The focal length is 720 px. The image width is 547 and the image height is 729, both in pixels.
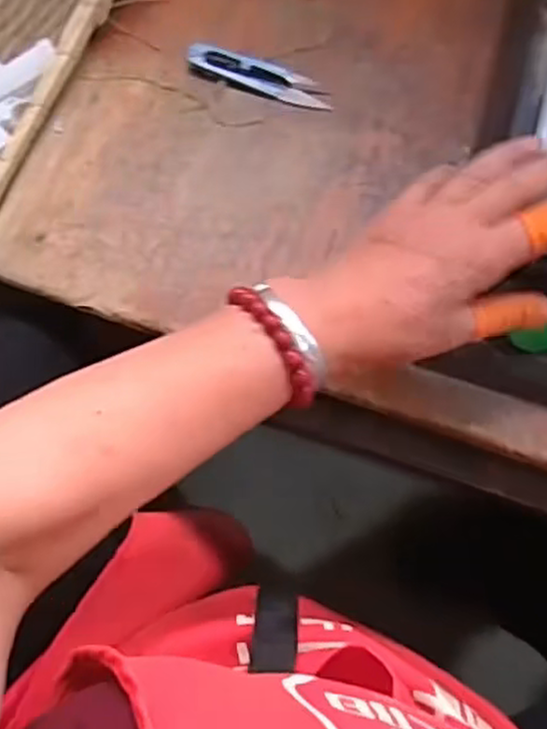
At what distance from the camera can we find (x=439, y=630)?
835 millimetres

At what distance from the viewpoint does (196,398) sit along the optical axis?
12.60 inches

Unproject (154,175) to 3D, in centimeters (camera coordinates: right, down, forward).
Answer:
(-8.0, -12.7, 47.7)

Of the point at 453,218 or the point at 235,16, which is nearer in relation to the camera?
the point at 453,218

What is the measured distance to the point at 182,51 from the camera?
1.669 feet

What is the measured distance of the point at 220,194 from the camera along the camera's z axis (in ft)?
1.563

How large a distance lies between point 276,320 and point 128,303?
14.6 centimetres

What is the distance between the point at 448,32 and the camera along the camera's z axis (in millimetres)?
529

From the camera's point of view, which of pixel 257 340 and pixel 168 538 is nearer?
pixel 257 340

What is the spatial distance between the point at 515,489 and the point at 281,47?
404 millimetres

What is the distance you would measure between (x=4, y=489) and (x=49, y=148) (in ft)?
0.916

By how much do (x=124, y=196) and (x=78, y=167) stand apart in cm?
3.9

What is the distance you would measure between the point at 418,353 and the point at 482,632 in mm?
551

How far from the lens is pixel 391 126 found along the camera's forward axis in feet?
1.668

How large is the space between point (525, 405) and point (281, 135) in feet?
0.777

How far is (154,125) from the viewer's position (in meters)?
0.488

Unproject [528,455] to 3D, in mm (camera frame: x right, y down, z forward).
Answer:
(149, 53, 443)

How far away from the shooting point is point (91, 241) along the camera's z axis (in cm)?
45.8

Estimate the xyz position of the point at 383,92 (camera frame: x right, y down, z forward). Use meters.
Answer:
(0.077, -0.194, 0.517)

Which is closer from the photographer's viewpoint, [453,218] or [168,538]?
[453,218]

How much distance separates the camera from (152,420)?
313 mm

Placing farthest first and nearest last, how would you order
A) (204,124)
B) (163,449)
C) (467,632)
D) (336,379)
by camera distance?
(467,632), (204,124), (336,379), (163,449)

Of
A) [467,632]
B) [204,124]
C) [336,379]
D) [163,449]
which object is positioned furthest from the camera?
[467,632]
